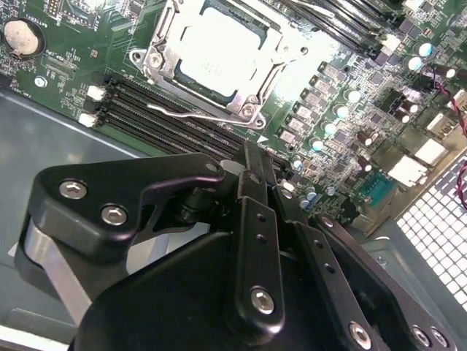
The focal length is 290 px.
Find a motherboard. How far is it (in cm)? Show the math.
Pixel: (334, 84)
Edge pixels: (67, 116), (458, 116)
Size in the image = 458 - 67 = 391 px
Physical size ≈ 27.8 cm
Depth = focal length * physical size / size in the image = 290 * 27.8 / 391 = 20.6 cm
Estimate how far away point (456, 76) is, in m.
0.198
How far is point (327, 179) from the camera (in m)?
0.239
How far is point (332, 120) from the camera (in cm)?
21.4
